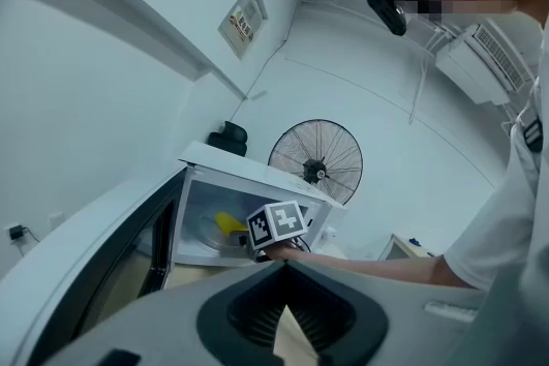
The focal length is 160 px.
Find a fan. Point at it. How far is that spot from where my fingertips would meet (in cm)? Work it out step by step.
Where the fingertips would meet: pixel (292, 256), depth ≈ 11.0 cm
Fan: pixel (321, 152), depth ≈ 115.0 cm
Forward = object depth - fingertip depth = 115.0 - 11.0 = 104.0 cm
Right of the fingertips ≈ 29.2 cm
Down from the fingertips ≈ -29.9 cm
Straight-line distance = sqrt(forward^2 + right^2 + down^2) = sqrt(104.0^2 + 29.2^2 + (-29.9)^2) = 112.1 cm
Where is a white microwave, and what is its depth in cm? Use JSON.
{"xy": [141, 233], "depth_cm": 10.2}
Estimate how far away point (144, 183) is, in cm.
11.8
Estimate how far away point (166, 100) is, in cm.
83.4
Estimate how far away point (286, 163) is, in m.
1.185
